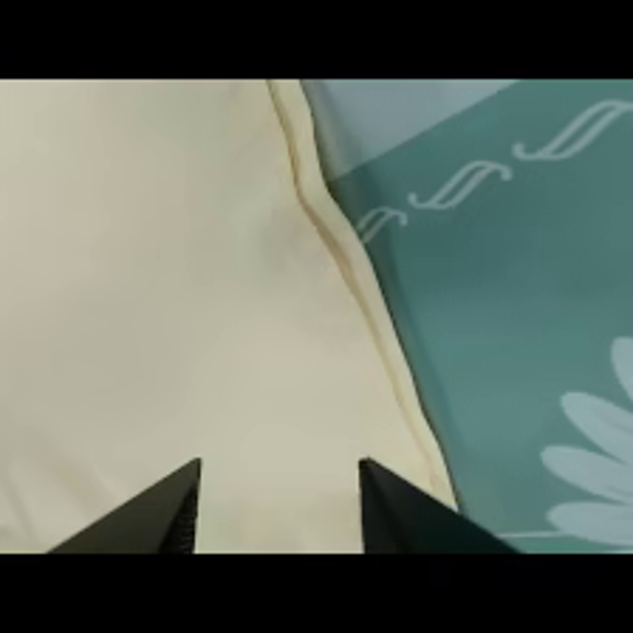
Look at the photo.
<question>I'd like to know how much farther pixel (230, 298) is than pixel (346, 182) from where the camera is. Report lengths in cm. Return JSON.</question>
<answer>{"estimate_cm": 4.9}</answer>
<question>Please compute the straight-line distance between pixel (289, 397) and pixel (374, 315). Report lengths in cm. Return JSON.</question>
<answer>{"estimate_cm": 5.9}</answer>
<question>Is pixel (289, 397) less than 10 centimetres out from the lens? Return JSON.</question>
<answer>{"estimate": false}</answer>
